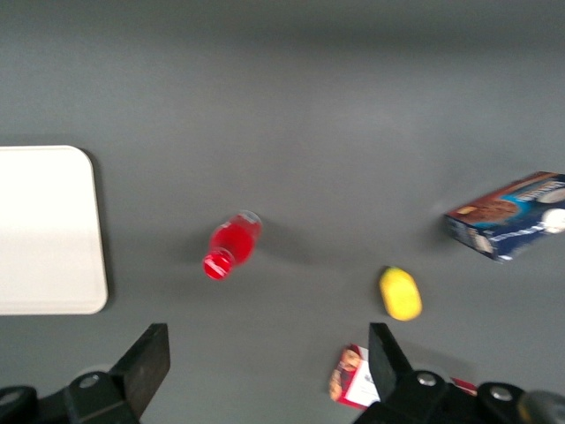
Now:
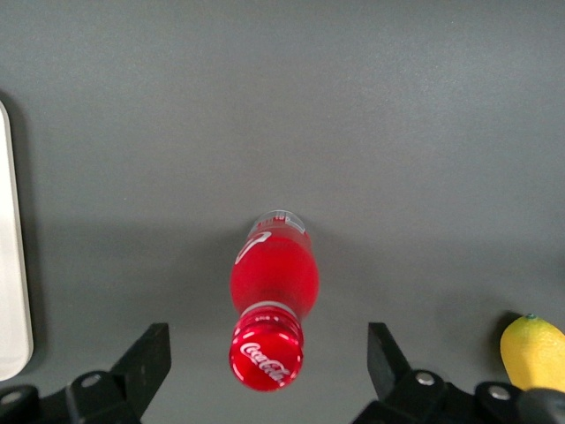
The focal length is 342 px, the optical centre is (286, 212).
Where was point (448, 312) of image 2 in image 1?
[348, 267]
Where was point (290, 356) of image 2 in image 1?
[225, 266]
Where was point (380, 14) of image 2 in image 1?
[292, 99]
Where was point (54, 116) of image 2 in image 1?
[116, 164]
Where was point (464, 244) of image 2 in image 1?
[354, 226]
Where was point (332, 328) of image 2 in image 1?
[279, 279]
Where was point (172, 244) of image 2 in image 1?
[184, 233]
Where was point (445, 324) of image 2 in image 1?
[347, 275]
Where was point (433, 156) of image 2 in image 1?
[330, 176]
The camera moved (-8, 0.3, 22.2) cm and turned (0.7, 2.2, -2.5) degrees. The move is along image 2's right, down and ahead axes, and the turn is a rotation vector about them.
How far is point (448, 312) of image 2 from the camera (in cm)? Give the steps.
Same point in image 1: (348, 267)
Lens distortion: small
Corrected for the turn = (348, 267) rotated by (-0.7, -2.2, 2.5) degrees = (332, 273)
Shift in x = 332 - 448 = -116 px
Pixels from centre = 332 - 286 = 46 px
Depth = (focal length × move right - pixels from centre × move ahead) / shift = (342 × (-8) - 46 × 22.2) / (-116) = (-2736 - 1021.2) / (-116) = -3757.2 / (-116) = 32.4 cm
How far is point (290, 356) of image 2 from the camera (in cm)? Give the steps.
Same point in image 1: (225, 266)
Lens distortion: small
Corrected for the turn = (225, 266) rotated by (-0.7, -2.2, 2.5) degrees = (209, 268)
Shift in y = 268 - 356 = -88 px
Pixels from centre = 268 - 212 = 56 px
Depth = (focal length × move down - pixels from centre × move ahead) / shift = (342 × 0.3 - 56 × 22.2) / (-88) = (102.6 - 1243.2) / (-88) = -1140.6 / (-88) = 13.0 cm
